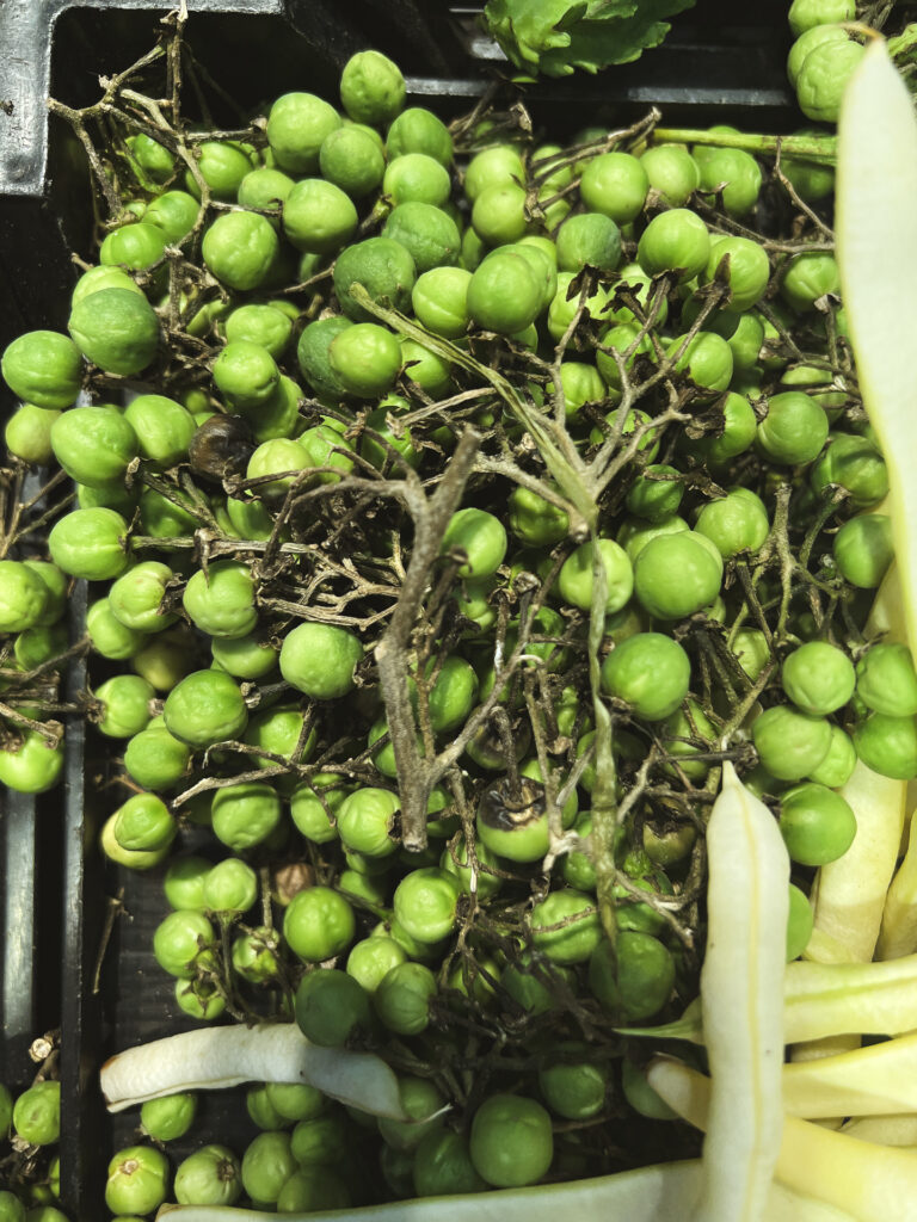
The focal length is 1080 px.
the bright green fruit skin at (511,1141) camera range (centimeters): 16
